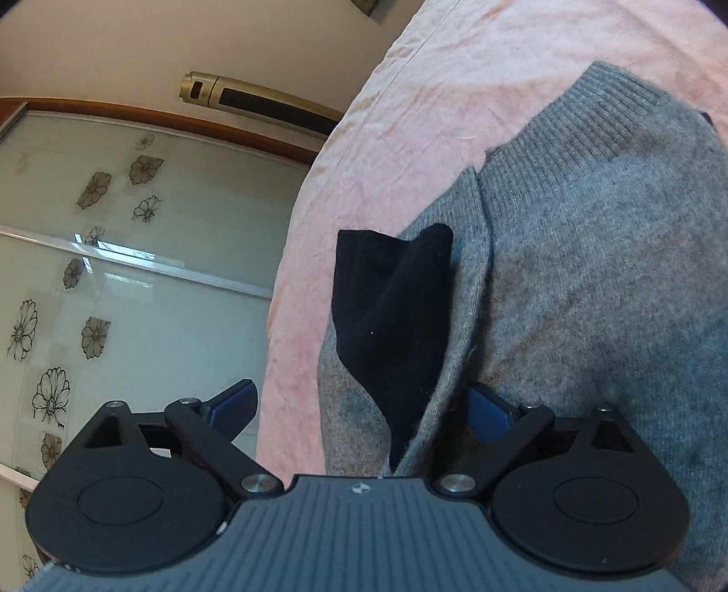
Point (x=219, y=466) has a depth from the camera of 6.1 centimeters.
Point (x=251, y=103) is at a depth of 100.6 centimeters.
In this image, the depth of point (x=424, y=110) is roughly 30.4 centimeters.
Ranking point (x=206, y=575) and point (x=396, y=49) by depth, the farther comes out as point (x=396, y=49).
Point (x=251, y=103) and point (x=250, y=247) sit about 53.3 centimeters from each other.
